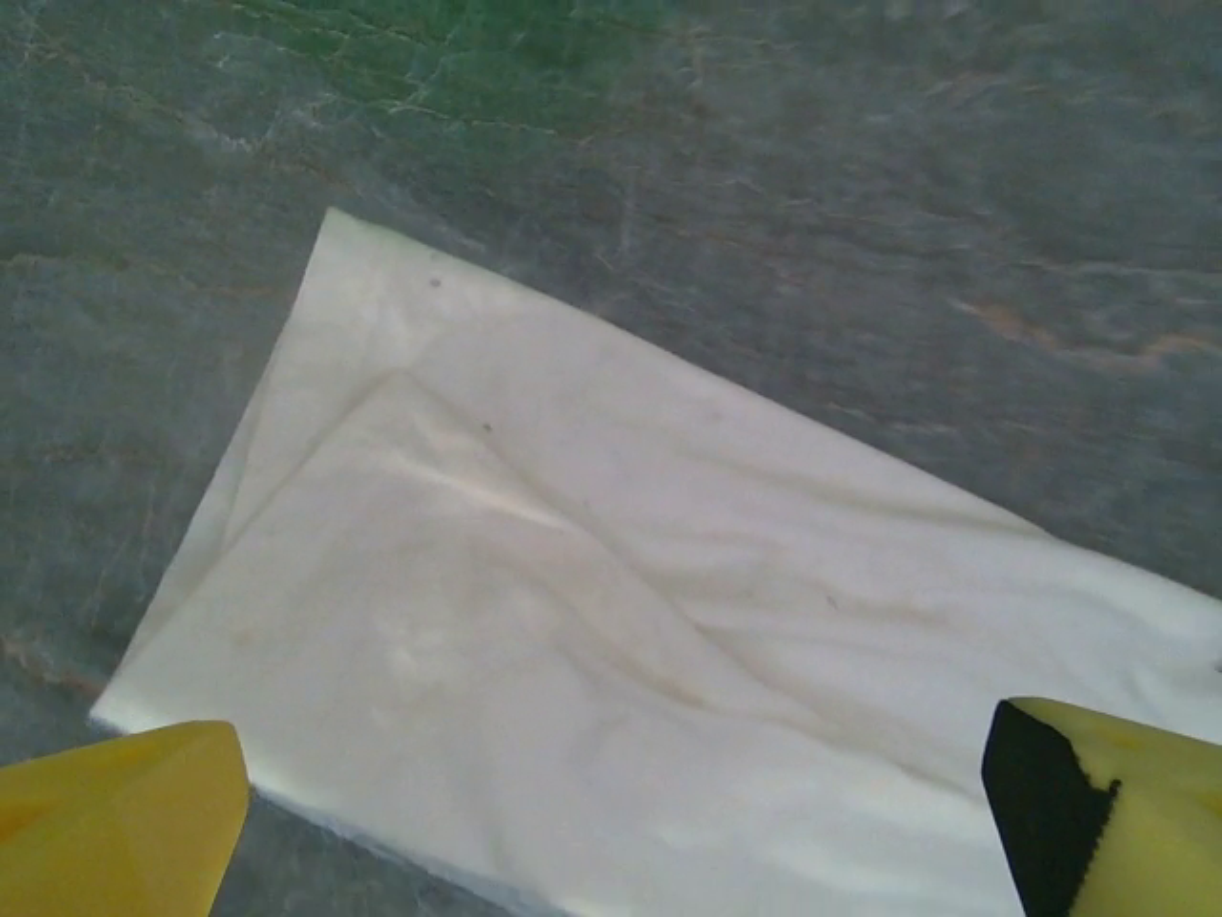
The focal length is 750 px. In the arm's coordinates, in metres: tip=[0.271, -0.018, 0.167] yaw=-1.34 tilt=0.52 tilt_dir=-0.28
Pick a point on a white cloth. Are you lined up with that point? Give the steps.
White cloth: pixel (541, 610)
Where the gripper would land: (488, 565)
Offset right in the picture ~ 0.018 m
Offset up in the picture ~ -0.016 m
Picture right, in the arm's axes = (cos(yaw), sin(yaw)) = (cos(-1.34), sin(-1.34)) = (0.229, -0.973)
Picture up, in the arm's axes = (-sin(yaw), cos(yaw)) = (0.973, 0.229)
Move = offset right * picture right + offset up * picture up = 0.018 * (0.229, -0.973) + (-0.016) * (0.973, 0.229) = (-0.011, -0.021) m
New position = tip + move = (0.271, -0.018) + (-0.011, -0.021) = (0.260, -0.039) m
Length of the move = sqrt((-0.011)**2 + (-0.021)**2) = 0.024 m
Lined up (within 0.02 m)? 0.024 >= 0.02, so no
